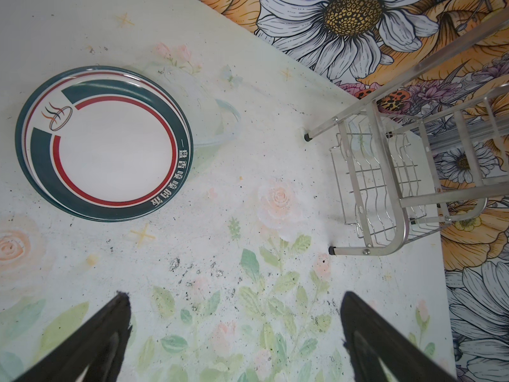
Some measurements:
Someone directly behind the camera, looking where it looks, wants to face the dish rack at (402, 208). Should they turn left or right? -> Right.
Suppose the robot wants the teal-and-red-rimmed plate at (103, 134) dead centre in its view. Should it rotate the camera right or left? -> Left.
